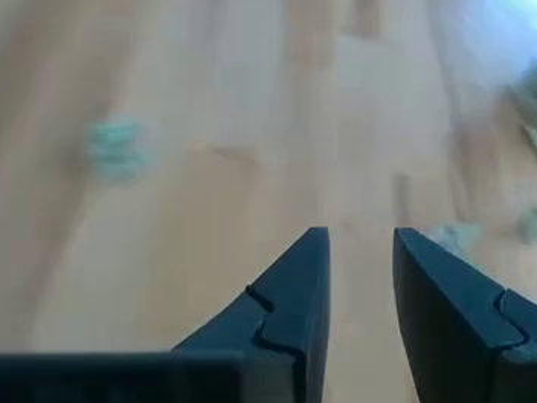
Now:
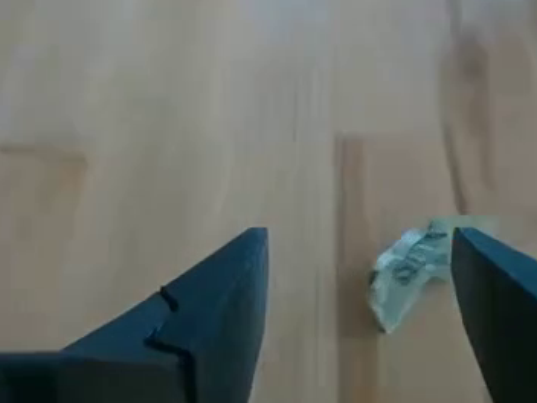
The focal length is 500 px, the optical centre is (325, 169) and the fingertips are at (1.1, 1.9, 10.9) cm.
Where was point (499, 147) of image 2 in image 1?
[478, 190]
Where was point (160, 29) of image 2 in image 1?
[292, 91]
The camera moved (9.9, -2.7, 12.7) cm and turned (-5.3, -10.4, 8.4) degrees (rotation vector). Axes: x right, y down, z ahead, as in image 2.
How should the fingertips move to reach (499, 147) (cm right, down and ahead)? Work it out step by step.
Same point in image 1: (478, 190)
Lens distortion: small
Corrected for the turn = (478, 190) rotated by (5.3, 10.4, -8.4) degrees = (583, 112)
Shift in x = 583 - 499 = 84 px
Pixels from centre = 583 - 325 = 258 px
Depth = (focal length * move right - pixels from centre * move ahead) / shift = (500 * 9.9 - 258 * 12.7) / 84 = (4950 - 3276.6) / 84 = 1673.4 / 84 = 19.9 cm
Right of the camera = (x - centre x) * depth / focal length = (499 - 325) * 19.9 / 500 = 6.9 cm
Down from the camera = (y - centre y) * depth / focal length = (147 - 169) * 19.9 / 500 = -0.9 cm
From the fingertips = (right, down, depth) - fingertips = (6.9, -0.9, 19.9) - (1.1, 1.9, 10.9) = (5.8, -2.8, 9.0) cm
Would the fingertips close on that exact spot? no
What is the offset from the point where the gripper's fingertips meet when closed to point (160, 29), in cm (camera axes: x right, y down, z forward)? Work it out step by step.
Same point in image 1: (292, 91)
Lens distortion: small
Corrected for the turn = (292, 91) rotated by (5.3, 10.4, -8.4) degrees = (368, 42)
Shift in x = 368 - 160 = 208 px
Pixels from centre = 368 - 325 = 43 px
Depth = (focal length * move right - pixels from centre * move ahead) / shift = (500 * 9.9 - 43 * 12.7) / 208 = (4950 - 546.1) / 208 = 4403.9 / 208 = 21.2 cm
Right of the camera = (x - centre x) * depth / focal length = (160 - 325) * 21.2 / 500 = -7.0 cm
Down from the camera = (y - centre y) * depth / focal length = (29 - 169) * 21.2 / 500 = -5.9 cm
From the fingertips = (right, down, depth) - fingertips = (-7.0, -5.9, 21.2) - (1.1, 1.9, 10.9) = (-8.1, -7.8, 10.3) cm
Would the fingertips close on that exact spot? no
